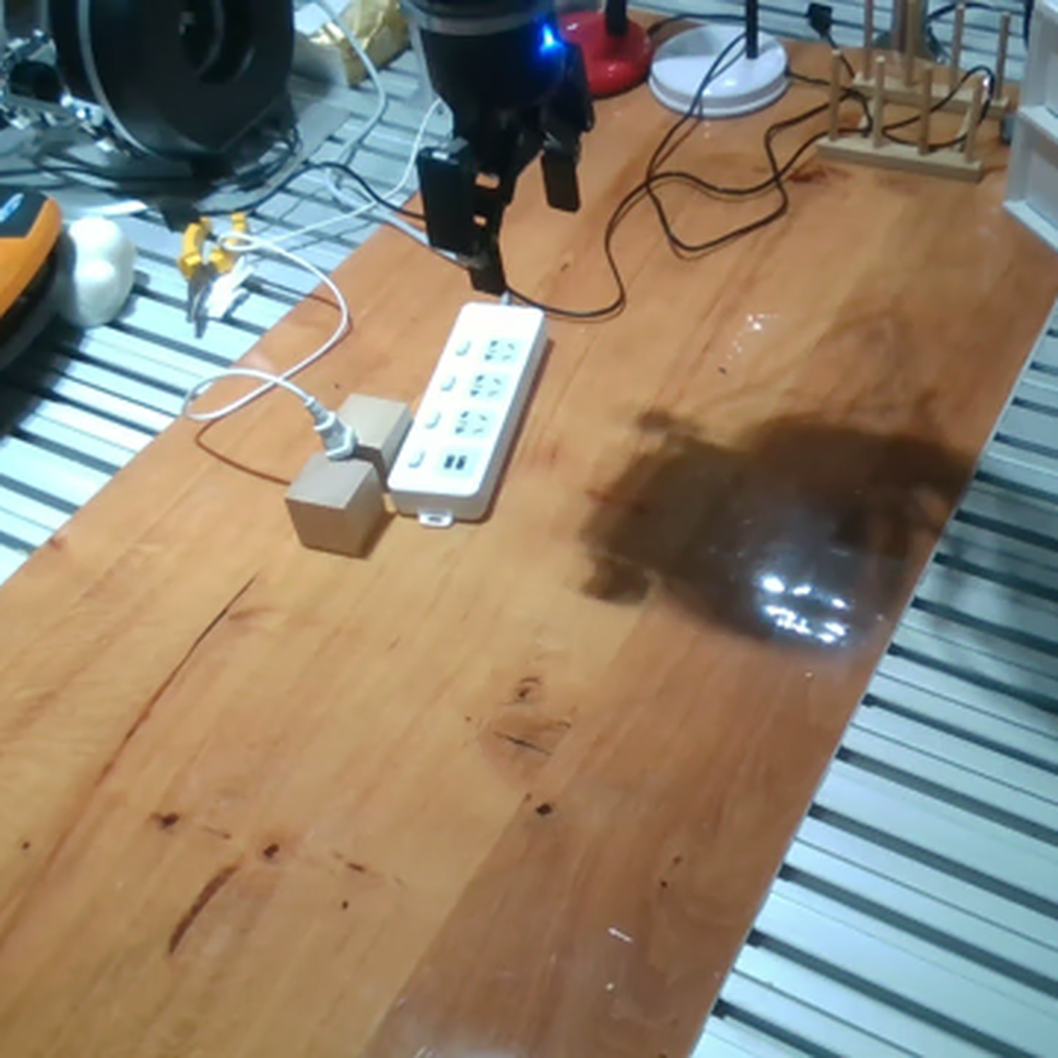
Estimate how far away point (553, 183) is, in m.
0.85
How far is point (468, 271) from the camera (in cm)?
79.6
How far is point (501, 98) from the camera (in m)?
0.72
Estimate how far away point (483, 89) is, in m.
0.72
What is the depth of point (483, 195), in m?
0.77
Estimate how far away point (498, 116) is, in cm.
74.7
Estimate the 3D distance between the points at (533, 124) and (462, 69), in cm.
7.4
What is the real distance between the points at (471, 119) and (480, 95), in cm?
1.7
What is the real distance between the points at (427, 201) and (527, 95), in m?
0.08
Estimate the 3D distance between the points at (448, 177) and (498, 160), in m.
0.04
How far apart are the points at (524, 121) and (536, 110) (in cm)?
1.0
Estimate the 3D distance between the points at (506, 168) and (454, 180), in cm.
4.3
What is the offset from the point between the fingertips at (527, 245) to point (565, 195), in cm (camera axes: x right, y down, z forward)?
2.2, -3.5, 1.6
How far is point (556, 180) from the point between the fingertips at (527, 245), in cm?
4.7
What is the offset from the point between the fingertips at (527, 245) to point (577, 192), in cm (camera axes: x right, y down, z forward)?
3.0, -3.6, 1.3
